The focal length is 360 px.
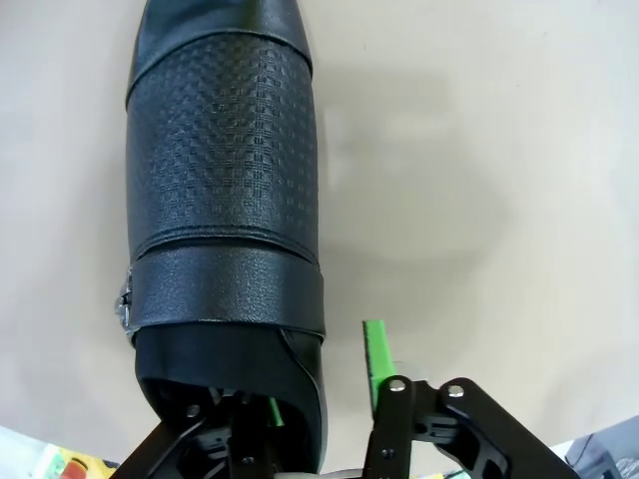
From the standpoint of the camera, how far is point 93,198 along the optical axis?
173mm

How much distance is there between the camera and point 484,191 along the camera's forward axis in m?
0.179

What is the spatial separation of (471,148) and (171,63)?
5.72 inches

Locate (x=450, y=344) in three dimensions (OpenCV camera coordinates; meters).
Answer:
(0.082, 0.063, 0.212)

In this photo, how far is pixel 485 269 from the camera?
19.5 centimetres

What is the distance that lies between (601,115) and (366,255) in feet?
0.564

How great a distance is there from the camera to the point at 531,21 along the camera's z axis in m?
0.146

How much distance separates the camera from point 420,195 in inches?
7.05

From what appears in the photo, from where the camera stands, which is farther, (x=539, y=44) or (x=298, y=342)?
(x=539, y=44)

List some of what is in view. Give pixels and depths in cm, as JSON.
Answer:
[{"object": "glossy black shoe", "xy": [225, 200], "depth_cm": 10.5}]

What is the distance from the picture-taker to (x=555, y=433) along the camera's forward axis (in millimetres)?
258

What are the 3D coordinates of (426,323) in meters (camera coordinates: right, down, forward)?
(0.063, 0.047, 0.206)

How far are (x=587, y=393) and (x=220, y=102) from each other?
1.156 ft

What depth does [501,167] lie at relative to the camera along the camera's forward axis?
0.174 metres

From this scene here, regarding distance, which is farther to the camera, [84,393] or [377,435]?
[84,393]

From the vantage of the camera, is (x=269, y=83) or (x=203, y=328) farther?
(x=269, y=83)

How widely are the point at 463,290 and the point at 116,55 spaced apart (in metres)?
0.231

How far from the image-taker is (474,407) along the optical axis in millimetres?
88
